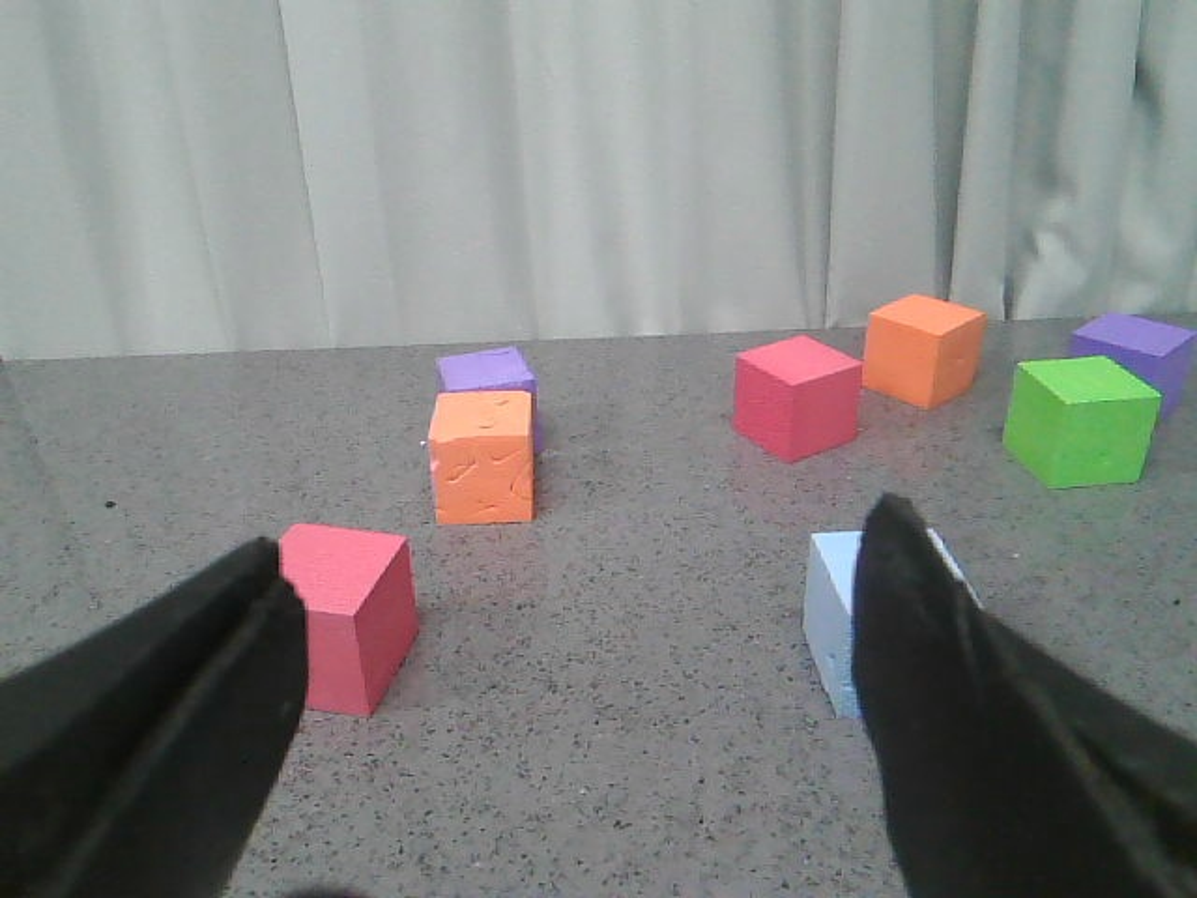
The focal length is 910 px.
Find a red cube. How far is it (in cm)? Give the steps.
Position in the image: (795, 384)
Edges: (736, 396), (858, 401)
Span in pixels = √((858 - 736)² + (401 - 396)²) = 122 px
Real span ≈ 8.2 cm
Distance = focal length × real span / span in pixels = 910 × 8.2 / 122 = 61.2 cm
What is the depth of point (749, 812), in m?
0.378
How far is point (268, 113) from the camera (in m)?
0.745
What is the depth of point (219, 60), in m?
0.728
